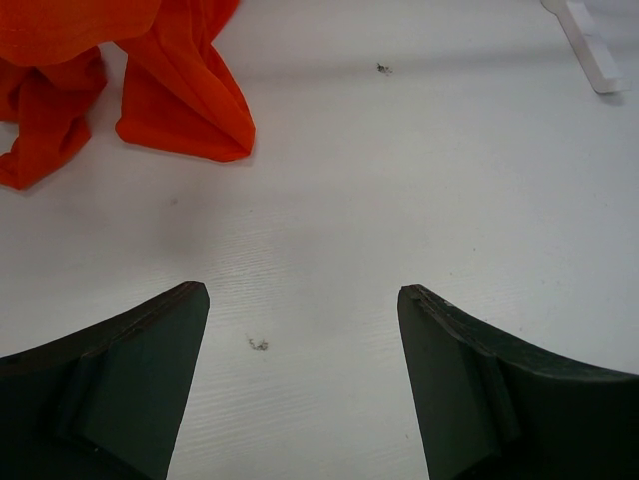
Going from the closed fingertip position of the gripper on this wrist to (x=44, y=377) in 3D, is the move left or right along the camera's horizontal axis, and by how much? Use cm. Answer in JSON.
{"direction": "left", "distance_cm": 3.8}

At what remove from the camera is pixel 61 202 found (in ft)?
1.200

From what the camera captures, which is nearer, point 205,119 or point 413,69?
point 205,119

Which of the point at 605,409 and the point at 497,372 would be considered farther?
the point at 497,372

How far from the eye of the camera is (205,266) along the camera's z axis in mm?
361

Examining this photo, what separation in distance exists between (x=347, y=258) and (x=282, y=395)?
5.46 inches

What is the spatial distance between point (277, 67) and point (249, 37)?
55 millimetres

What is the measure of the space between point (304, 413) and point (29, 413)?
294 mm

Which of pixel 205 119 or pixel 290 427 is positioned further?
pixel 205 119

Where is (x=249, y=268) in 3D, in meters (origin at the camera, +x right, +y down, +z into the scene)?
(-0.062, 0.021, 0.365)

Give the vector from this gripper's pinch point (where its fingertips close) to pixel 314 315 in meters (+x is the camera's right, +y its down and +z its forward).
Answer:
(0.004, 0.046, 0.207)

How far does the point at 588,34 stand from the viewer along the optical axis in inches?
20.17

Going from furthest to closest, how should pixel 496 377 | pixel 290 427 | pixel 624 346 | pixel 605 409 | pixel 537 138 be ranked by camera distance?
1. pixel 537 138
2. pixel 624 346
3. pixel 290 427
4. pixel 496 377
5. pixel 605 409

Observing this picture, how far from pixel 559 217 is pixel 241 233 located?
0.345 meters

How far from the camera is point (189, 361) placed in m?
0.130

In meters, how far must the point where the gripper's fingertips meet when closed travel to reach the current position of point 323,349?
0.212

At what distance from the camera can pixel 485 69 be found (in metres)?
0.491

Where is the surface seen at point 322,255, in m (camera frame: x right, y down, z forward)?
(0.007, 0.009, 0.379)

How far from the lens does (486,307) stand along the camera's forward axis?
1.245 ft

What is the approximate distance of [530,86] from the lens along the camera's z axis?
489mm

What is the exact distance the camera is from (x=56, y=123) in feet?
1.184

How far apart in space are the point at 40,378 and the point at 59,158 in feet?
1.236

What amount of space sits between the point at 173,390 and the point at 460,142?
1.389 ft

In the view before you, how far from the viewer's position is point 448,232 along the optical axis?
1.324 feet

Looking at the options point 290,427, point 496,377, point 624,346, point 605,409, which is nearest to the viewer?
point 605,409

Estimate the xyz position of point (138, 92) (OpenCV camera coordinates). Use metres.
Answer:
(-0.178, -0.154, 0.388)

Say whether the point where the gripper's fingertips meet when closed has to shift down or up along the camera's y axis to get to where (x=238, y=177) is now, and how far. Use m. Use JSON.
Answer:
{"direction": "up", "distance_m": 0.087}
